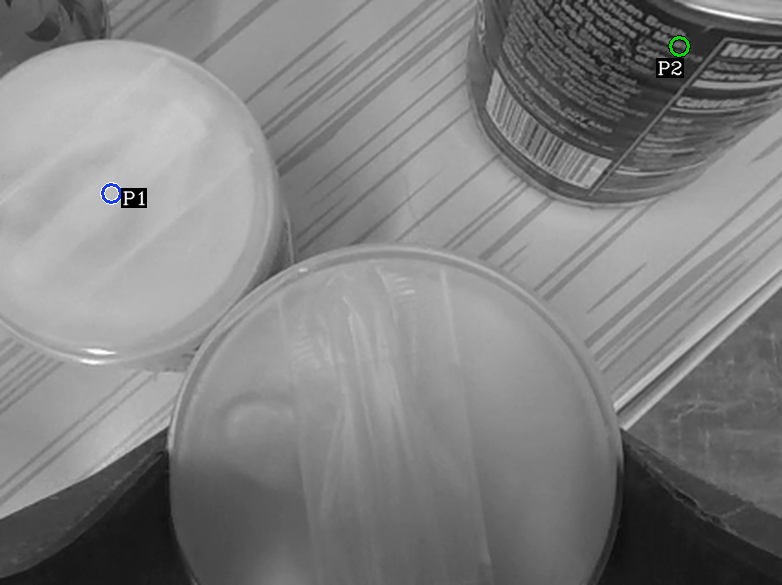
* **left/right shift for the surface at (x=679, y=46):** 4.9 centimetres right.
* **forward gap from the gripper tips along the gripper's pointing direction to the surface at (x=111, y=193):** 3.8 centimetres.
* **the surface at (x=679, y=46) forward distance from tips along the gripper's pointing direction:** 3.6 centimetres.
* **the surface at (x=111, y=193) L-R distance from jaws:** 5.8 centimetres left.
